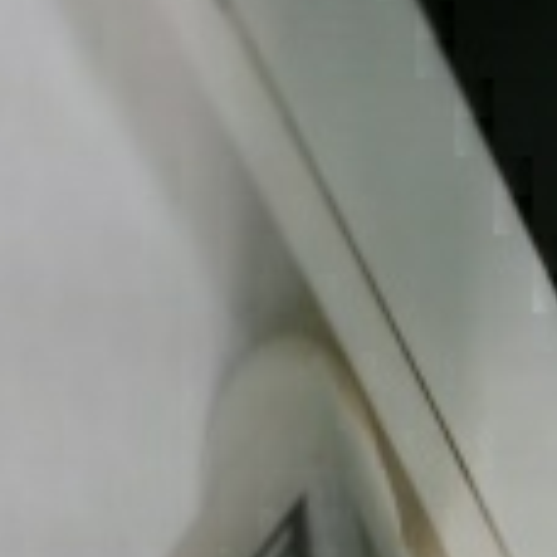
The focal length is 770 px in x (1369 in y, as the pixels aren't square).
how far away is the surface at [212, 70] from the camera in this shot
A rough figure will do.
11 centimeters
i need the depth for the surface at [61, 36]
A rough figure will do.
13 centimeters
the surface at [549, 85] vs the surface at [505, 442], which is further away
the surface at [549, 85]
